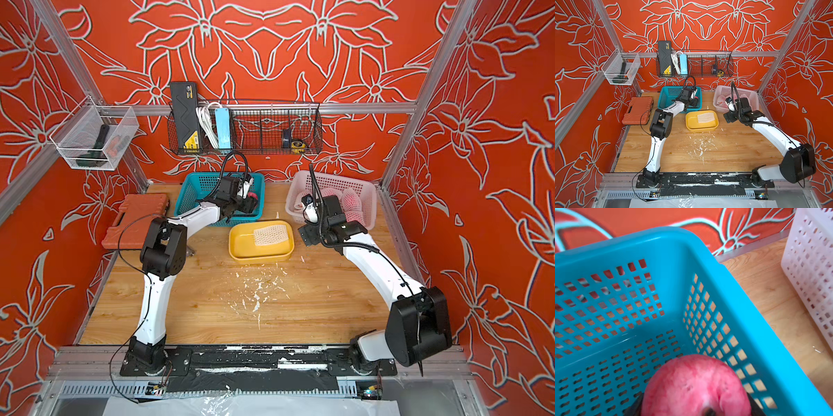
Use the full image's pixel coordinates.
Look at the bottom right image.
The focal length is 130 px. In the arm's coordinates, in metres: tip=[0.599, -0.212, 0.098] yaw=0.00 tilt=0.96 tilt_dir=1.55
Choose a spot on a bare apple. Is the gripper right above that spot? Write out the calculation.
Bare apple: pixel (696, 394)
Spot straight below the gripper: (695, 399)
Error right in the picture ≈ 0.000 m
Error up in the picture ≈ 0.002 m
Picture right, in the arm's axes = (cos(yaw), sin(yaw)) = (cos(0.00), sin(0.00)) = (1.000, 0.000)
Picture up, in the arm's axes = (-sin(yaw), cos(yaw)) = (0.000, 1.000)
Move = error right * picture right + error up * picture up = 0.000 * (1.000, 0.000) + 0.002 * (0.000, 1.000) = (0.000, 0.002) m
Target = tip + move = (0.599, -0.212) + (0.000, 0.002) = (0.599, -0.210) m
Length of the move = sqrt(0.000^2 + 0.002^2) = 0.002 m
Lined up (within 0.02 m)? 0.002 < 0.02, so yes
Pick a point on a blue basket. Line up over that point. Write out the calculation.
Blue basket: pixel (625, 245)
Spot straight below the gripper: (695, 399)
Error right in the picture ≈ -0.058 m
Error up in the picture ≈ 0.107 m
Picture right, in the arm's axes = (cos(yaw), sin(yaw)) = (cos(0.00), sin(0.00)) = (1.000, 0.000)
Picture up, in the arm's axes = (-sin(yaw), cos(yaw)) = (0.000, 1.000)
Move = error right * picture right + error up * picture up = -0.058 * (1.000, 0.000) + 0.107 * (0.000, 1.000) = (-0.058, 0.107) m
Target = tip + move = (0.599, -0.212) + (-0.058, 0.107) = (0.541, -0.105) m
Length of the move = sqrt((-0.058)^2 + 0.107^2) = 0.122 m
Lined up to begin with (within 0.02 m)? 0.122 >= 0.02, so no
